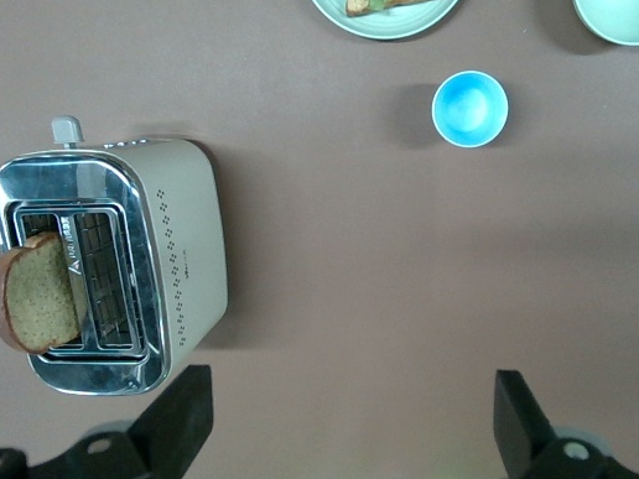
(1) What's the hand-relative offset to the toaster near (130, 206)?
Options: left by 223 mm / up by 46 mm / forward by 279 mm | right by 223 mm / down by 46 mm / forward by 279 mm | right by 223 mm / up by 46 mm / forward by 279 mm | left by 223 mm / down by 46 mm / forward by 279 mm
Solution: left by 223 mm / up by 46 mm / forward by 279 mm
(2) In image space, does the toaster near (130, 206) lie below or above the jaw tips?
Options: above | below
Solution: above
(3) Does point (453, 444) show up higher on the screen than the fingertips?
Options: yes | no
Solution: no
